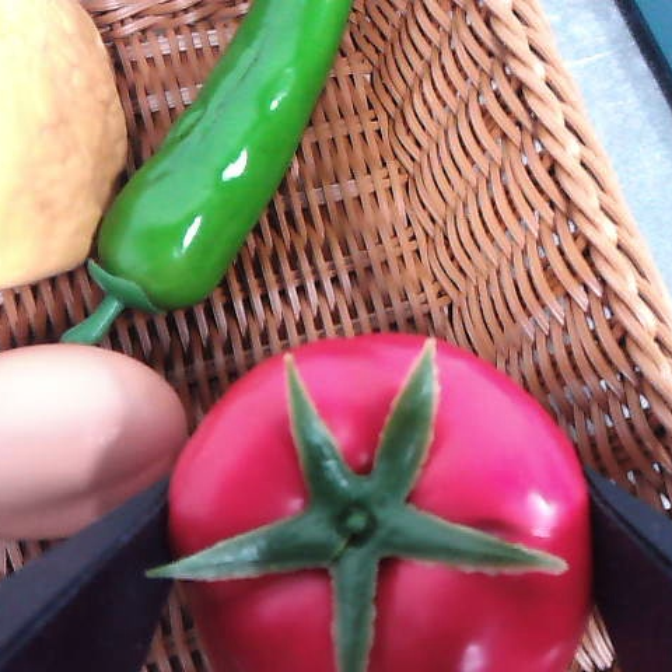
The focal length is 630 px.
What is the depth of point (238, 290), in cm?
18.6
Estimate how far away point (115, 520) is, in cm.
10.1
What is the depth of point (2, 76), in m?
0.142
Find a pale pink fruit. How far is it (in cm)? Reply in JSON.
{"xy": [42, 441], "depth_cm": 13.5}
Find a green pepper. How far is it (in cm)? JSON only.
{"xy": [224, 156], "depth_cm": 16.5}
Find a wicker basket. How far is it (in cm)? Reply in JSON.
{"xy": [511, 210], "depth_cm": 15.7}
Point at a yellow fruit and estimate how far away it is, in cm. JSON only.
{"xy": [7, 140], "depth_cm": 14.1}
